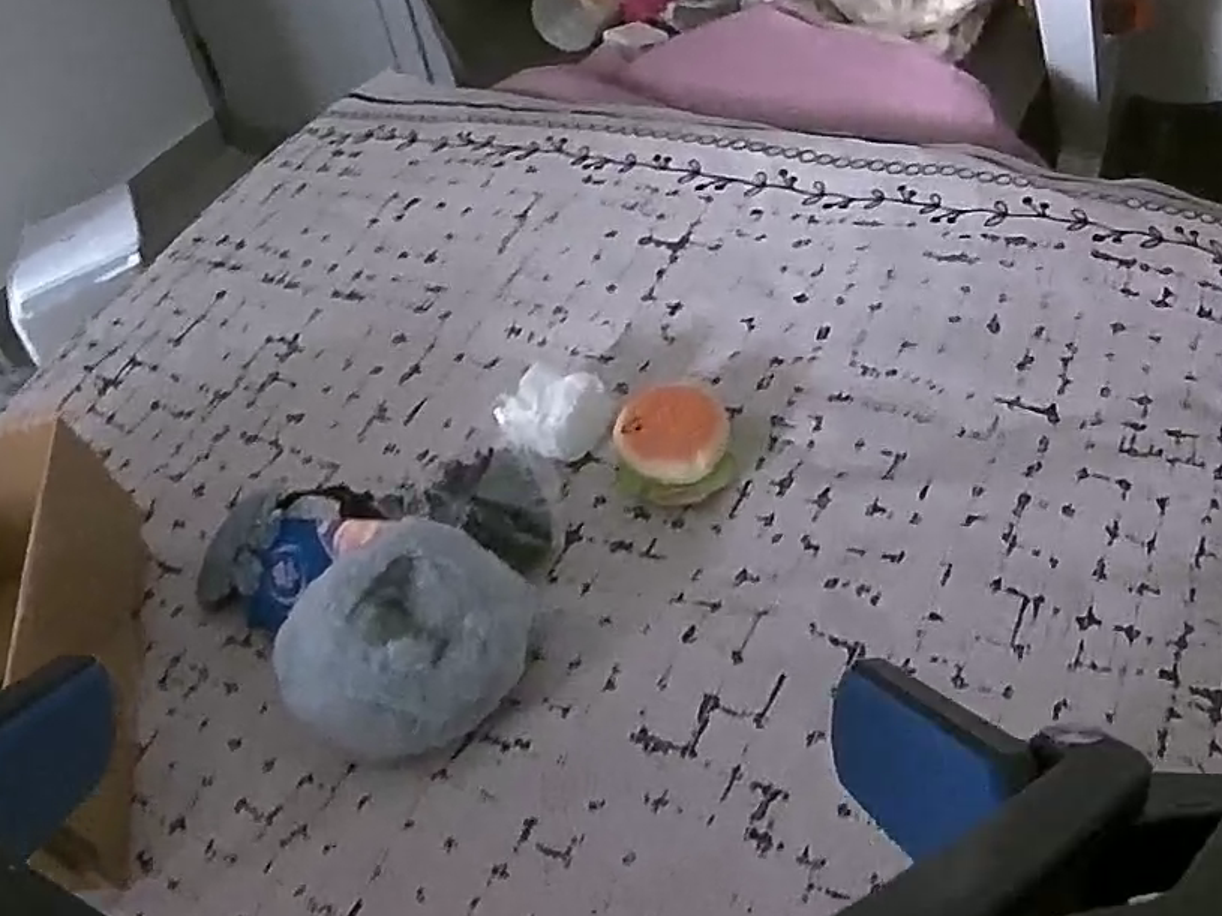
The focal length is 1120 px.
If you cut the photo in half but wanted to keep the fluffy blue plush, which half would you keep, right or left? Format: JSON -> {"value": "left"}
Hit the fluffy blue plush from its left side, as seen in the image: would it move toward the picture's middle? Format: JSON -> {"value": "yes"}
